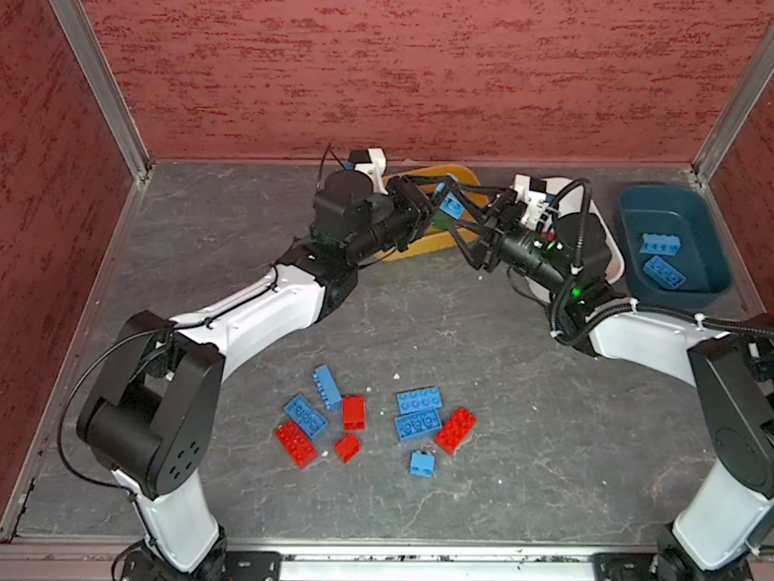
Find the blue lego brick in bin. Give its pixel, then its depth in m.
(656, 243), 1.085 m
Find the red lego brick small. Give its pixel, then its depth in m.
(349, 446), 0.861 m
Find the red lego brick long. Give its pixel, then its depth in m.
(300, 447), 0.855 m
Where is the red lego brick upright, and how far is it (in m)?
(355, 406), 0.907 m
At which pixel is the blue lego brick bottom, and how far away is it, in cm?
(301, 411), 89.4 cm
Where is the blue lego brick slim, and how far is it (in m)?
(327, 384), 0.909 m
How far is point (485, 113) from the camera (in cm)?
116.5
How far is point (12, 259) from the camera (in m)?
0.870
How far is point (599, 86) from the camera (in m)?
1.117
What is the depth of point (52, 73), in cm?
97.1
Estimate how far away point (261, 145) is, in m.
1.237
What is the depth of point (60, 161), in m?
0.996
